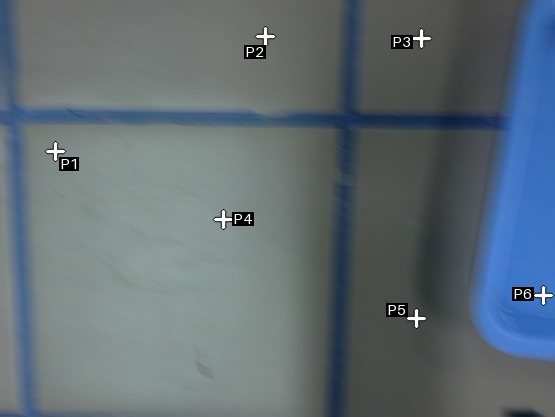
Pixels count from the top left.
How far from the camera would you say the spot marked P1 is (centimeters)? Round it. The depth is 45cm.
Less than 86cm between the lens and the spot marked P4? Yes
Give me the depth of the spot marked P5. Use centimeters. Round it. Approximately 48cm.
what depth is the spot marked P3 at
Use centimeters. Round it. The depth is 44cm.
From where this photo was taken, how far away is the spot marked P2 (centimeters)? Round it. 44cm from the camera.
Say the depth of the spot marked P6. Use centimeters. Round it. That's 48cm.
